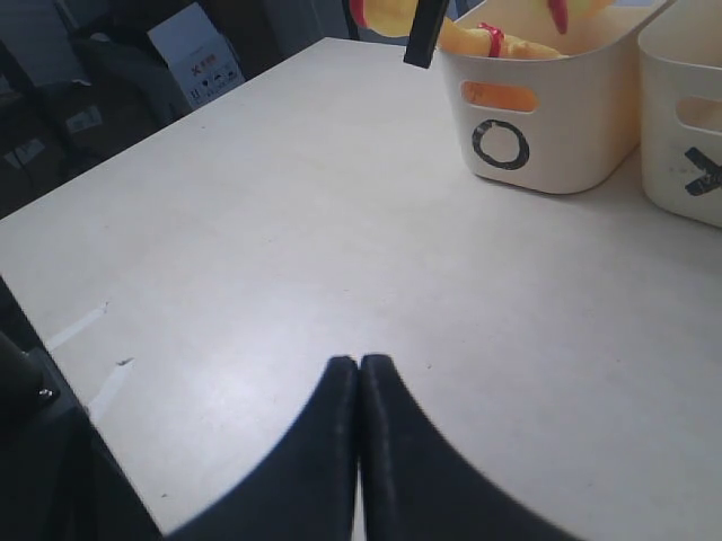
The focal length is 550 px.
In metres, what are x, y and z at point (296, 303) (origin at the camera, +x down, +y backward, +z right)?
(0.053, -0.525, -0.060)

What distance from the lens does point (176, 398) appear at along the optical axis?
1.553 feet

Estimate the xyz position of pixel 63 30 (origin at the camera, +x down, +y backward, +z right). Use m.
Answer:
(-0.857, -2.221, -1.169)

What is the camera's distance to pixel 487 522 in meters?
0.061

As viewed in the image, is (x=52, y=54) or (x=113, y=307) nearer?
(x=113, y=307)

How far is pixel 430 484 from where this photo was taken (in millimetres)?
70

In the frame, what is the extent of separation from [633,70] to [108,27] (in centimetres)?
211.9

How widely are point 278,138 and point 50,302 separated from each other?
373mm

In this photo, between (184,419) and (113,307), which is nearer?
(184,419)

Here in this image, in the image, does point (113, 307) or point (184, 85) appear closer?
point (113, 307)

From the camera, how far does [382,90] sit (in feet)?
2.811

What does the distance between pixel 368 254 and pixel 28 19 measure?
216.1 centimetres

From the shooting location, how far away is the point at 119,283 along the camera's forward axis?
0.635 metres

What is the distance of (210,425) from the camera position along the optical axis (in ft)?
1.447

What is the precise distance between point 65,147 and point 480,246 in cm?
168.9

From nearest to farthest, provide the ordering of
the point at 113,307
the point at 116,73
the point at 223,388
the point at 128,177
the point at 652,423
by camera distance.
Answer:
the point at 652,423, the point at 223,388, the point at 113,307, the point at 128,177, the point at 116,73

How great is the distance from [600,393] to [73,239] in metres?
0.670

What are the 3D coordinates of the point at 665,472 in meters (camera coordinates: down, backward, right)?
(0.130, -0.324, 0.177)

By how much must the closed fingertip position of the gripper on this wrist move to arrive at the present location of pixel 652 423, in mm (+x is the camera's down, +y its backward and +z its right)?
(77, -228, 182)

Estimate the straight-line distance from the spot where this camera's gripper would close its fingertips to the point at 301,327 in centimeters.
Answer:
38.4

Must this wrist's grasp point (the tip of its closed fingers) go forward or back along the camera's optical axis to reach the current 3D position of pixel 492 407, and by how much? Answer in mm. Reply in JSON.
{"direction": "forward", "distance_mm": 266}

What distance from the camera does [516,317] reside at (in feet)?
1.447

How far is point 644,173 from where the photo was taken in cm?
48.5

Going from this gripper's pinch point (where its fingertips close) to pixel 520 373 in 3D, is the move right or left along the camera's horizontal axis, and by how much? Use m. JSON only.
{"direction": "right", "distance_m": 0.116}

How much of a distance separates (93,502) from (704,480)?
1.358 feet

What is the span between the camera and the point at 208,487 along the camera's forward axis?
1.308 ft

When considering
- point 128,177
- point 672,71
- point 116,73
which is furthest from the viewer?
point 116,73
